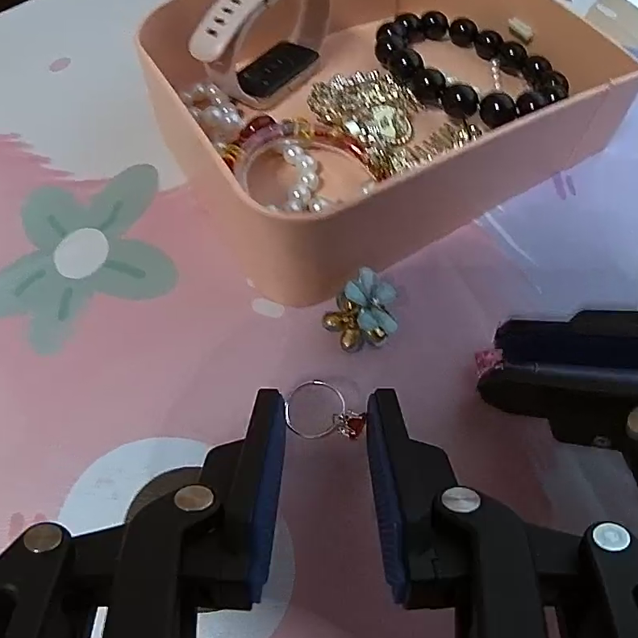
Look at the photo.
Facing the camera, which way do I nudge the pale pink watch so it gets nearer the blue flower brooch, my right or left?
Left
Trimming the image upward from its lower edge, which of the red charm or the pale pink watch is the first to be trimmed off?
The red charm
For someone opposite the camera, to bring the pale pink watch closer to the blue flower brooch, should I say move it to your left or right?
Left
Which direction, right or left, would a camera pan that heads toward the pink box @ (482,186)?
Right
